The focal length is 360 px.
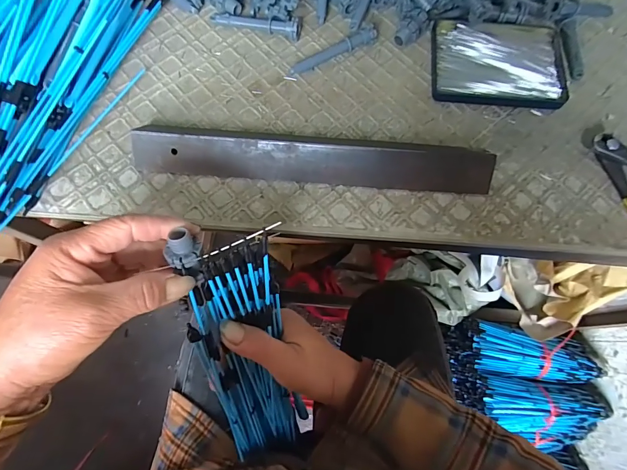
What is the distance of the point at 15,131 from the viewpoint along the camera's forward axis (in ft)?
0.96

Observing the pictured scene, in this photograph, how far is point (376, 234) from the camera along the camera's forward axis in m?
0.31

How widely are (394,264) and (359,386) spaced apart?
70.7 cm

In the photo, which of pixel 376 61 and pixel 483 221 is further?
pixel 376 61

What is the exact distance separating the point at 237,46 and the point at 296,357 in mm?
314

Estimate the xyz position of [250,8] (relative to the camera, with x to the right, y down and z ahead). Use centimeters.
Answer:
(-6.7, -24.2, 38.2)

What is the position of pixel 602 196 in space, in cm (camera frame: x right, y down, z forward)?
(26.2, -3.5, 32.4)

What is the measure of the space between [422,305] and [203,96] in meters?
0.42

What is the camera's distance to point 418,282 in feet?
3.12

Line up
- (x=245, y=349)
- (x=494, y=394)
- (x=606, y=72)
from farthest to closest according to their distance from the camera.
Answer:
(x=494, y=394), (x=606, y=72), (x=245, y=349)

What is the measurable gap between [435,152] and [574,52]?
20.5 centimetres

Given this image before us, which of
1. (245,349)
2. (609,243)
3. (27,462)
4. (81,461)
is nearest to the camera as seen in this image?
(245,349)

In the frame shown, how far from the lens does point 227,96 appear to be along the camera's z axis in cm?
35.2

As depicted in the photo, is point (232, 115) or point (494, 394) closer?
point (232, 115)

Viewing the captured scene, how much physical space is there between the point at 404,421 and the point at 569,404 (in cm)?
76.2

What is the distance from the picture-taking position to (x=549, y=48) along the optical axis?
0.37m

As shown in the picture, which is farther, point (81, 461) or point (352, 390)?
point (81, 461)

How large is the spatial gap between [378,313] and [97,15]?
513 mm

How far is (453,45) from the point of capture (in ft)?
1.22

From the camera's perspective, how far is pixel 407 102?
354 mm

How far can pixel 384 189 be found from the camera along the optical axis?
0.32 m

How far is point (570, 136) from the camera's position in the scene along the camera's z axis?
0.34 metres

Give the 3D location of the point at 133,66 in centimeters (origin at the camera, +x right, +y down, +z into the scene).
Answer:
(-18.2, -17.1, 36.2)
